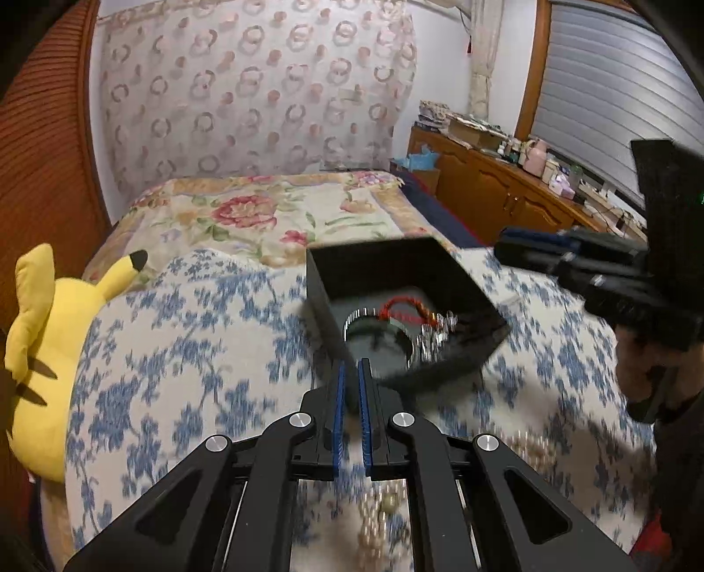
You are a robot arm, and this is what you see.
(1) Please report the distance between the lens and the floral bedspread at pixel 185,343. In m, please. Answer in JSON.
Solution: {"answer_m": 0.20}
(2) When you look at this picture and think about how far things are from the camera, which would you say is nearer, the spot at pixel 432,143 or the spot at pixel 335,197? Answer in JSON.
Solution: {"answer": "spot at pixel 335,197"}
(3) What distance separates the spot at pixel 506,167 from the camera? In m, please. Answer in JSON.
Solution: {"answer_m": 1.23}
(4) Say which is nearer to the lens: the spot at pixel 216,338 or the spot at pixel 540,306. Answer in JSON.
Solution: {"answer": "spot at pixel 216,338"}
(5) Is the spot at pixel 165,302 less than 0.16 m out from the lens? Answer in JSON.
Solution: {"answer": false}
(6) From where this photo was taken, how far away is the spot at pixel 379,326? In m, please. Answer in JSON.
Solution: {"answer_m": 0.24}
